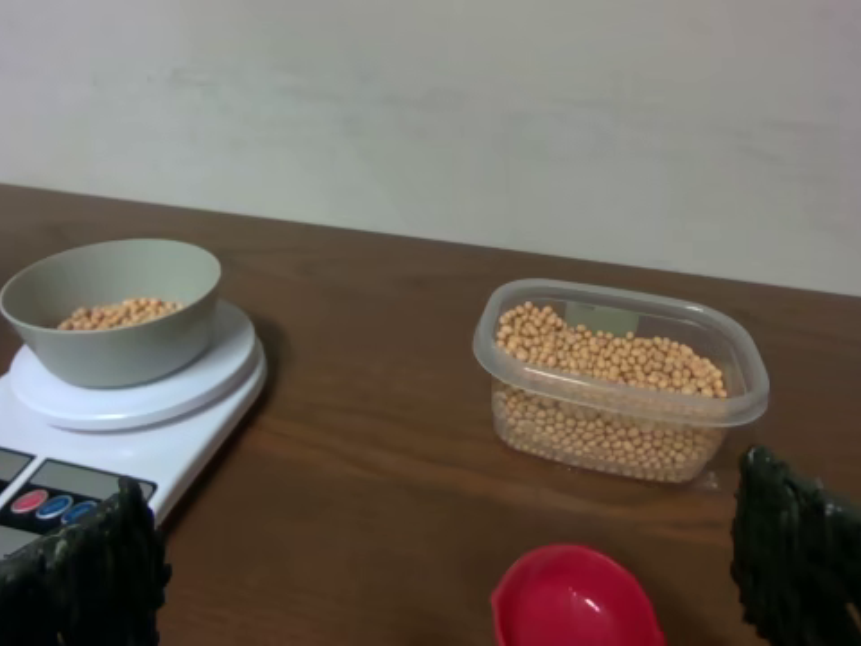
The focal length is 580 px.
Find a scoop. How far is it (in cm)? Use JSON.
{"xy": [567, 600], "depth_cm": 25.4}
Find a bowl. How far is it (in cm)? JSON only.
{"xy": [97, 275], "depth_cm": 38.4}
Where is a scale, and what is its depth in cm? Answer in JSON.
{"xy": [22, 458], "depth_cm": 30.3}
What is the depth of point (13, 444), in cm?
31.0
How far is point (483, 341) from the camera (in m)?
0.329
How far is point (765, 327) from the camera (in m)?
0.508
